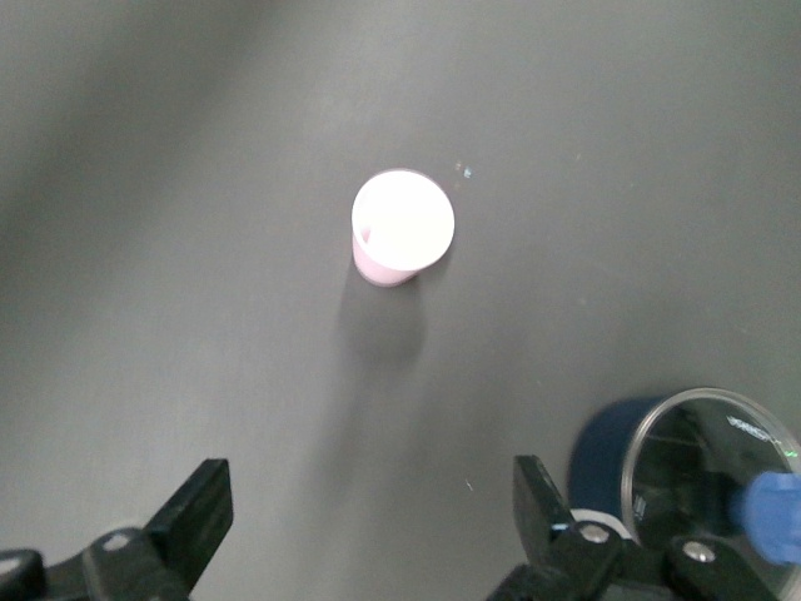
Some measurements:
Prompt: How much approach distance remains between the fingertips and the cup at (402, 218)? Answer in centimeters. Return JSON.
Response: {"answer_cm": 23.9}

